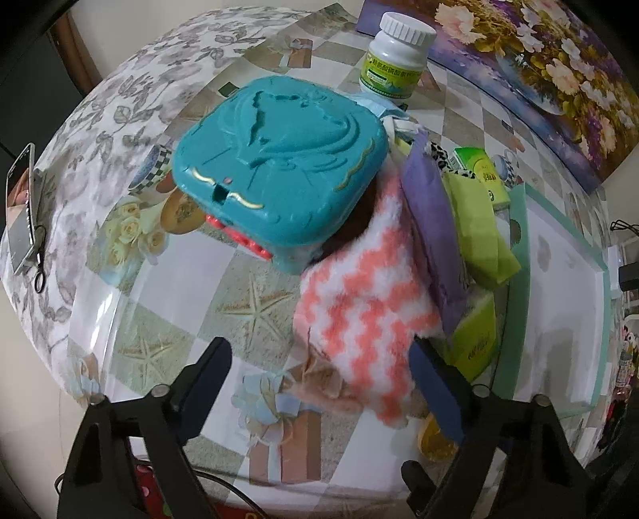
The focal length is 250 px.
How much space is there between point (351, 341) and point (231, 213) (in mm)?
85

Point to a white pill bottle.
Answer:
(395,56)

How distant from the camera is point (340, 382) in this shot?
0.421 feet

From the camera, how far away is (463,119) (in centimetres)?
22.4

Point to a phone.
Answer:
[20, 208]

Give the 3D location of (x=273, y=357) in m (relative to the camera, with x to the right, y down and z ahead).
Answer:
(-0.029, 0.054, 0.152)

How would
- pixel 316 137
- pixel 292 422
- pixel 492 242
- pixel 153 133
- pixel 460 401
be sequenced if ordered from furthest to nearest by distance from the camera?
pixel 153 133 > pixel 292 422 > pixel 492 242 > pixel 316 137 > pixel 460 401

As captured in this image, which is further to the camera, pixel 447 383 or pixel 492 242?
pixel 492 242

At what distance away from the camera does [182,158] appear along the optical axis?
8.0 centimetres

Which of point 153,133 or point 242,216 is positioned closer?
point 242,216

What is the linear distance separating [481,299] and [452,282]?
0.178ft

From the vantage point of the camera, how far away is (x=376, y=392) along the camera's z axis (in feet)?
0.367

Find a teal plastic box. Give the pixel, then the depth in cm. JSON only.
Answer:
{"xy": [282, 164], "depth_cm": 8.1}

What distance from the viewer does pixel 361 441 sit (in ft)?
0.464

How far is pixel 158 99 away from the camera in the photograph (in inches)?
7.41

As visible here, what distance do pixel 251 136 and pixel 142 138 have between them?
201mm

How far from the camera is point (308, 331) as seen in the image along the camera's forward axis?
0.454ft

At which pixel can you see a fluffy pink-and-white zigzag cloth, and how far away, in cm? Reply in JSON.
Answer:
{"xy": [362, 304], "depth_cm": 12.2}

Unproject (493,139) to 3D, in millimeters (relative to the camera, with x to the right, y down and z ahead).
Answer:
(232, -178, 224)

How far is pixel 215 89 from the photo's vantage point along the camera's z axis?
179 millimetres

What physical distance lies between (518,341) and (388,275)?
155 mm
